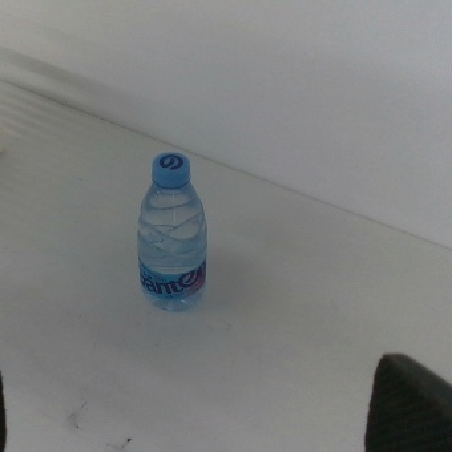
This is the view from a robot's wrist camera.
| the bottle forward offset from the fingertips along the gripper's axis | 381 mm |
